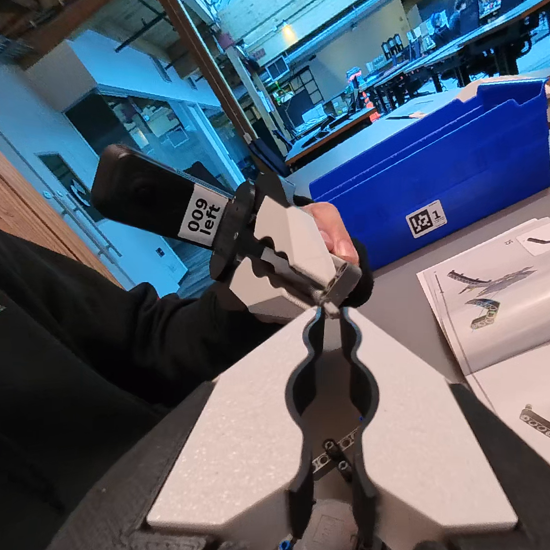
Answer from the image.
Input: Depth to the spot at (320, 309), please. No need to be exact.
Output: 128 mm
Input: How far away does the spot at (401, 74) sit from the point where this was shot? No need to be exact.
Output: 4677 mm
Input: Is the spot at (357, 477) at a shallower depth than the spot at (301, 307)?
Output: yes
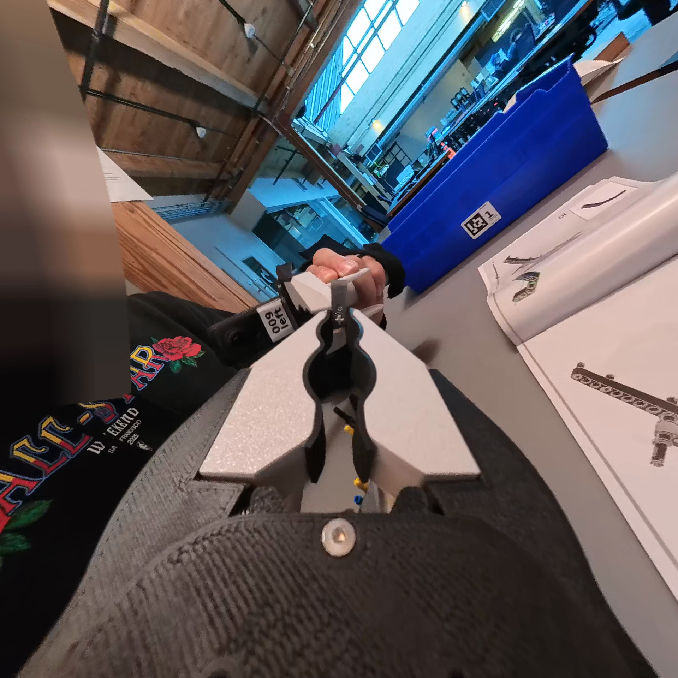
Input: Depth to the blue bin seen at (513, 190), please. No need to be exact.
Output: 352 mm
Input: How far away does the spot at (264, 407) sit from the point where this was shot? No need to be exact.
Output: 80 mm
Input: Is the spot at (615, 222) at a shallower depth than the spot at (59, 511)?
Output: yes
